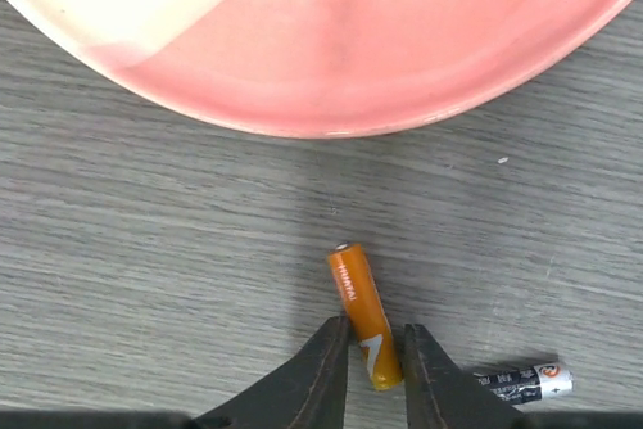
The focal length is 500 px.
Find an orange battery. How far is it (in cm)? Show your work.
Location: (348, 262)
Edge pixels: (342, 246), (390, 387)
Apparent span = sqrt((390 - 342)^2 + (387 - 246)^2) = 149 px
True span: about 4.4 cm
Distance = focal length * true span / apparent span = 500 * 4.4 / 149 = 14.8 cm
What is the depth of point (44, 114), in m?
0.142
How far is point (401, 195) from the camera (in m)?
0.144
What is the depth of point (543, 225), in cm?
14.5
